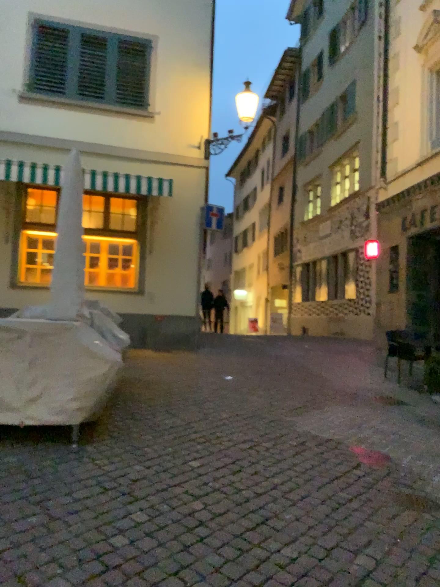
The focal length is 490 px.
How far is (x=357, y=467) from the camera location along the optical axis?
12.6 ft

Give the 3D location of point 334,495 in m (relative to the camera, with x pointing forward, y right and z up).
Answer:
(3.28, 0.77, -1.39)

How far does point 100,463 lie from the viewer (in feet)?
11.4

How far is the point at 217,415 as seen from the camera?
4.98 m

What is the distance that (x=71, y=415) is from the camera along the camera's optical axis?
380 cm

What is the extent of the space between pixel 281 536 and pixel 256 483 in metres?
0.66

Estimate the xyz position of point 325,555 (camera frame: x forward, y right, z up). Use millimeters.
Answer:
(2545, 550, -1385)

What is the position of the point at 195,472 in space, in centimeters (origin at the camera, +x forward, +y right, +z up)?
(345, -17, -130)

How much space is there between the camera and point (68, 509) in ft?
9.13

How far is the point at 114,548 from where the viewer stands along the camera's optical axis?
2.44 metres

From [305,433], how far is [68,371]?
224 cm

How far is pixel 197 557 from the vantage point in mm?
2420

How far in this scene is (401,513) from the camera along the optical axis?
310cm

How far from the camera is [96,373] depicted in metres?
3.86
